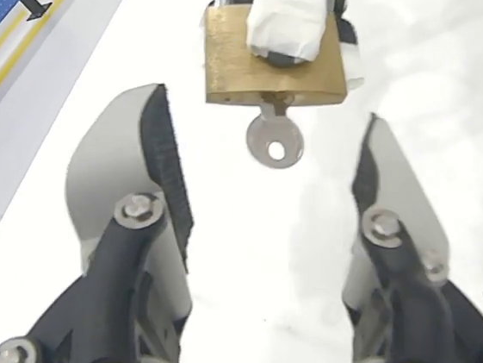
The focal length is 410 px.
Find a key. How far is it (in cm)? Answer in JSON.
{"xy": [273, 143], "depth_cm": 14.1}
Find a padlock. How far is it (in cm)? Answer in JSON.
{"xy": [233, 64], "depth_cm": 12.8}
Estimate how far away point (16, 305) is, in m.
0.37
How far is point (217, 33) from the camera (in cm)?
13.1
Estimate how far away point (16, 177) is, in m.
1.51
